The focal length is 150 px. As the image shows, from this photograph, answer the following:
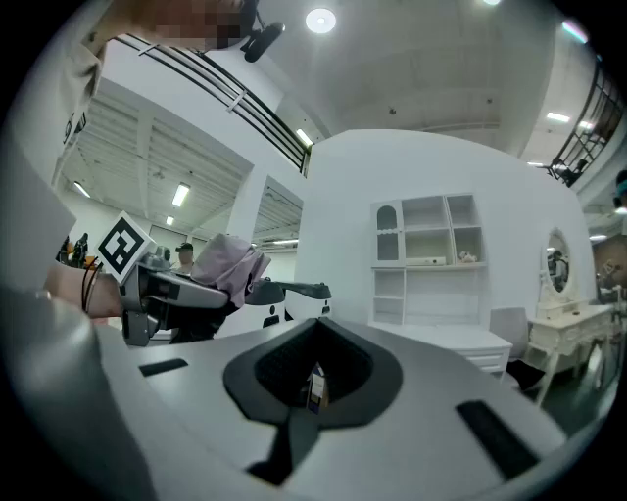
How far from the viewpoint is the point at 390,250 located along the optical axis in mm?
1172

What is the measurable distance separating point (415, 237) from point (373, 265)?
0.482 metres

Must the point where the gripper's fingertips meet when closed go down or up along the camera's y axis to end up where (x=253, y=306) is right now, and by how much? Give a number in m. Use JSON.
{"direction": "down", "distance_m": 0.256}

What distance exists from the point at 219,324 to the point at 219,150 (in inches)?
75.12

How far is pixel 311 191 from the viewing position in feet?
7.481

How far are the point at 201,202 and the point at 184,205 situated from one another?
0.781 m

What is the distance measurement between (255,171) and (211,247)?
1779 millimetres

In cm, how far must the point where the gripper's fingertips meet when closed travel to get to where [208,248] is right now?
16.1

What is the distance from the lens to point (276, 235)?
15.050 feet

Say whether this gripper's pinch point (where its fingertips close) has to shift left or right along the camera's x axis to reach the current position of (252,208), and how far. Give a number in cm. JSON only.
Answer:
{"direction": "left", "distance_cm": 71.8}

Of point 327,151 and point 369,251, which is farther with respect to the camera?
point 327,151

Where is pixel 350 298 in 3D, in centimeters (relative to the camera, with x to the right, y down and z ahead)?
(35.8, 55.4, 152.1)

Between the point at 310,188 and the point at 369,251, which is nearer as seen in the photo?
the point at 369,251

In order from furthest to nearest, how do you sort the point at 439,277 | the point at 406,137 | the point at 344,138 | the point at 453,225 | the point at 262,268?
the point at 344,138 → the point at 406,137 → the point at 439,277 → the point at 453,225 → the point at 262,268

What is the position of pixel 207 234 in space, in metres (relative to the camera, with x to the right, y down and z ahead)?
(-3.936, -0.473, 4.598)

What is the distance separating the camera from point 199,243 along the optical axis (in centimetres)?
540.4

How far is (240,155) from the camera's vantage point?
141.1 cm

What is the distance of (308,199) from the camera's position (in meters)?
2.279

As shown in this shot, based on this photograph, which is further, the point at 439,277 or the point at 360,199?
the point at 360,199

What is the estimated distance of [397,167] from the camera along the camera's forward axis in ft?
4.969

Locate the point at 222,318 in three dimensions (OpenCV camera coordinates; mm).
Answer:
(-134, 102, 179)

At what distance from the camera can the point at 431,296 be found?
1.089 metres

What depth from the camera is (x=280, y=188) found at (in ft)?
6.687

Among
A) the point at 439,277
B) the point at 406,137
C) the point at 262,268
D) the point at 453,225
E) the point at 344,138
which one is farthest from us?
the point at 344,138

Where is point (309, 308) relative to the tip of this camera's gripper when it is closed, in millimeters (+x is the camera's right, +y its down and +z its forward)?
(-56, 444, 1041)

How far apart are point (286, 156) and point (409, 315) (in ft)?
9.390

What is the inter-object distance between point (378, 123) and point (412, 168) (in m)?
2.896
